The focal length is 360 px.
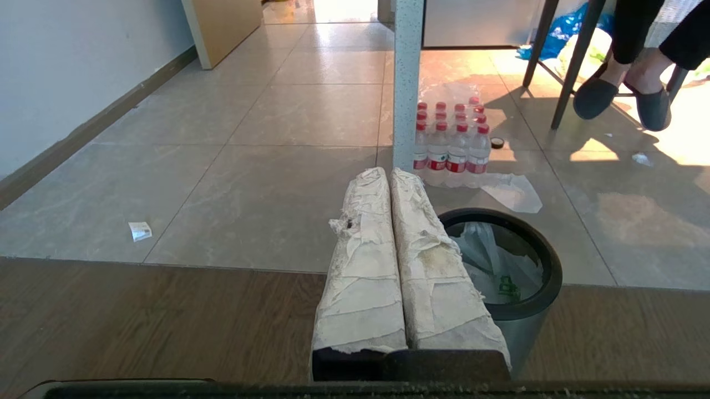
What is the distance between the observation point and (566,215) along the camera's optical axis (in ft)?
3.576

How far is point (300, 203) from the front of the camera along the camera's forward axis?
117.3 centimetres

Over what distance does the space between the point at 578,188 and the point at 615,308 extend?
0.473m

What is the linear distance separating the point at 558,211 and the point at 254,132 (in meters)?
1.204

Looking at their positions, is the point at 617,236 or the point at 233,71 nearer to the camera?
the point at 617,236

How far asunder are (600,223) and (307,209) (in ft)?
2.929

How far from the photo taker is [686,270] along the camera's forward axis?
93.8cm

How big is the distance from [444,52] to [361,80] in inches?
26.74

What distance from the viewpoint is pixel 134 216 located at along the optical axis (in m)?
1.154

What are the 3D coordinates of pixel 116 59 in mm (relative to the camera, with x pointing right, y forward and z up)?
(-1147, 1704, 684)

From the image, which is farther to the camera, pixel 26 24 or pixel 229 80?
pixel 229 80

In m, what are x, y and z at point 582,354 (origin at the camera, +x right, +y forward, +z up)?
(0.493, 0.771, -0.334)

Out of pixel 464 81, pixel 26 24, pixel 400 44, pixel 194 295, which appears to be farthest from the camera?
pixel 464 81

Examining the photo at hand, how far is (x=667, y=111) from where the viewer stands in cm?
139.7

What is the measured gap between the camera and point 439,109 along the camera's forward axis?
122.3cm

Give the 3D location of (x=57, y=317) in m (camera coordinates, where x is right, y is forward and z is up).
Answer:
(-0.734, 0.876, -0.286)

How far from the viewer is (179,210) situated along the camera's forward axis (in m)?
1.174

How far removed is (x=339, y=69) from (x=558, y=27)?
1262mm

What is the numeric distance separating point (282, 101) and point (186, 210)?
32.85 inches

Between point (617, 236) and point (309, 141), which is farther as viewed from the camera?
point (309, 141)

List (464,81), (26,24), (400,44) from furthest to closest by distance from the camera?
(464,81) > (26,24) > (400,44)

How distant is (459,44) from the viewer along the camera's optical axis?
7.526 feet

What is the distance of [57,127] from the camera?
1415 mm
